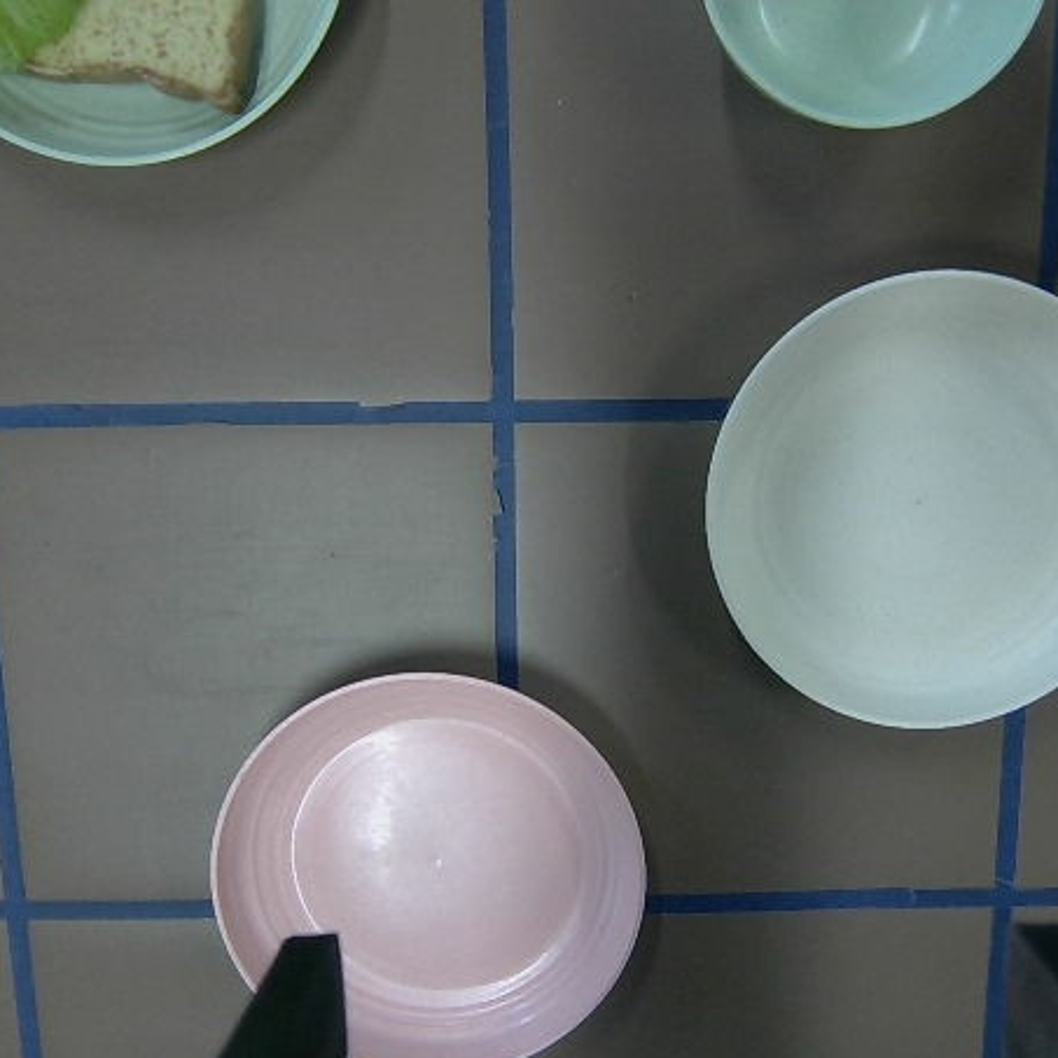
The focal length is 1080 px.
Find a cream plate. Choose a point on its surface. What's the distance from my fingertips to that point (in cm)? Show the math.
Where the fingertips would meet: pixel (666, 952), depth: about 16.0 cm
Cream plate: pixel (937, 489), depth: about 49.4 cm
Forward = object depth - fingertip depth = 49.4 - 16.0 = 33.4 cm
Right of the fingertips: about 14.9 cm
Down from the fingertips: about -9.0 cm
Straight-line distance = sqrt(forward^2 + right^2 + down^2) = sqrt(33.4^2 + 14.9^2 + (-9.0)^2) = 37.7 cm
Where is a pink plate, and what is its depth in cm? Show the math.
Pixel: (423, 816)
Edge pixels: (262, 744), (601, 998)
Apparent span = sqrt((601 - 262)^2 + (998 - 744)^2) = 424 px
Physical span: about 20.5 cm
Distance = focal length * physical span / apparent span = 1080 * 20.5 / 424 = 52.2 cm
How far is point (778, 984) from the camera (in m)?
0.548
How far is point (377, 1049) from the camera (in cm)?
53.3
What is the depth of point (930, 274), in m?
0.455
